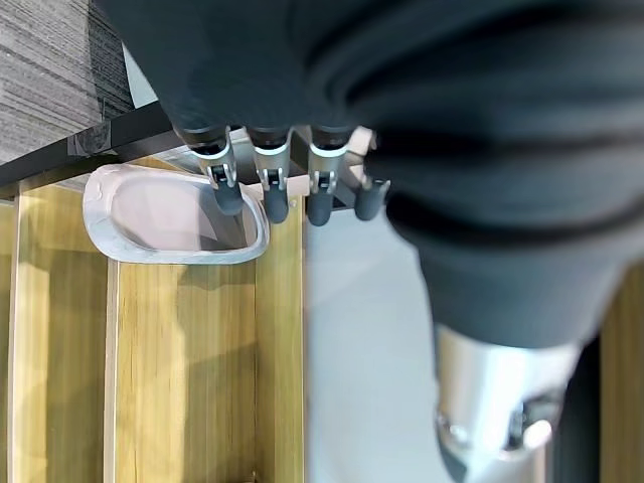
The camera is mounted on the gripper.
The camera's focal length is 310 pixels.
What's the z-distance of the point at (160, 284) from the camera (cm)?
Close to 29.8 centimetres.

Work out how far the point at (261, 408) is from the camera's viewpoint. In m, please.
I'd say 0.435 metres.

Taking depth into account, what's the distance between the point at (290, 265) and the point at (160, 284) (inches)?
Best guess: 6.7 inches.

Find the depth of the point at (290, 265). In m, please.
0.428 metres from the camera.

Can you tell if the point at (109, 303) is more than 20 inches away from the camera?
No

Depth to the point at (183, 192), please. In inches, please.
The camera is 11.3 inches from the point at (183, 192).

